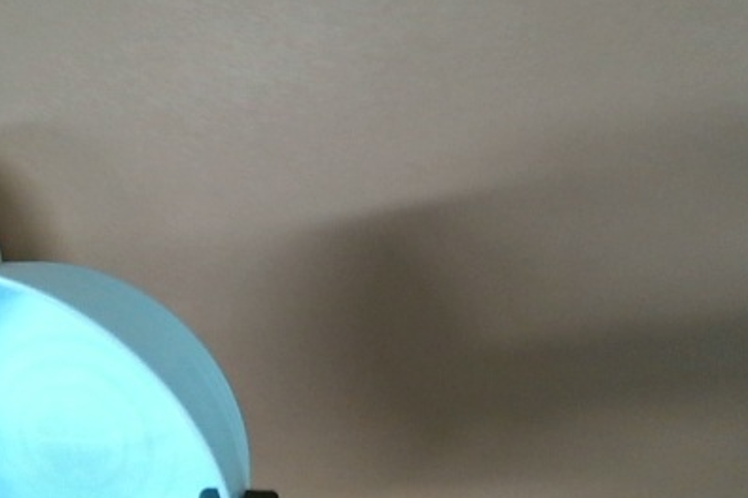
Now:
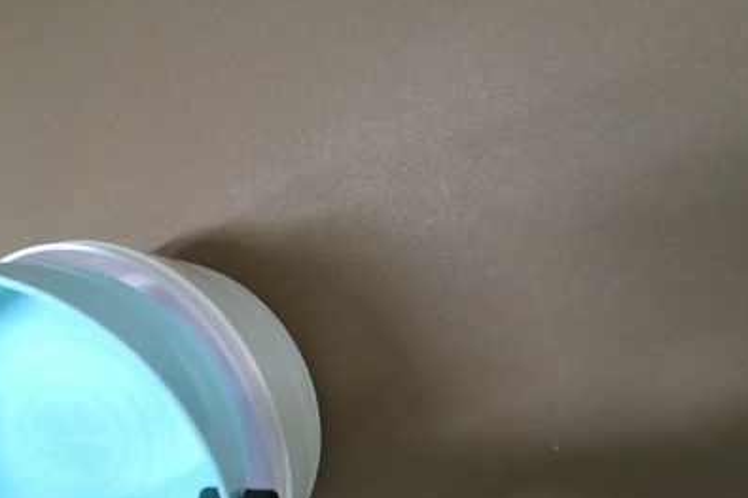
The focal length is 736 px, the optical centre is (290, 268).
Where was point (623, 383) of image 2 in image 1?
[157, 275]
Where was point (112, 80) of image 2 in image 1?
out of view
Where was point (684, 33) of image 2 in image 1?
[197, 90]
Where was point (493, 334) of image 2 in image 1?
[96, 239]
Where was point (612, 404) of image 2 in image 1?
[151, 285]
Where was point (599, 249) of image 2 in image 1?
[150, 200]
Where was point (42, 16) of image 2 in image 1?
out of view
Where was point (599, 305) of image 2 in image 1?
[148, 231]
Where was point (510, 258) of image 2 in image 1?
[107, 197]
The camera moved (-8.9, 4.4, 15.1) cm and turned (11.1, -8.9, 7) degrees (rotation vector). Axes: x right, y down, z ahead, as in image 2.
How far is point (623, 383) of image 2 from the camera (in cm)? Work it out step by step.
In image 1: (157, 275)
Lens distortion: small
Without the rotation = (157, 275) rotated by (-11.1, 8.9, -7) degrees = (282, 428)
Shift in x = 282 - 623 = -341 px
Pixels from centre = 282 - 290 = -8 px
Depth = (focal length * move right - pixels from centre * move ahead) / shift = (736 * (-8.9) - (-8) * 15.1) / (-341) = (-6550.4 - (-120.8)) / (-341) = -6429.6 / (-341) = 18.9 cm
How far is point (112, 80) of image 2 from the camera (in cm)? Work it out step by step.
In image 1: out of view, so can't triangulate
Depth ≈ 24.6 cm
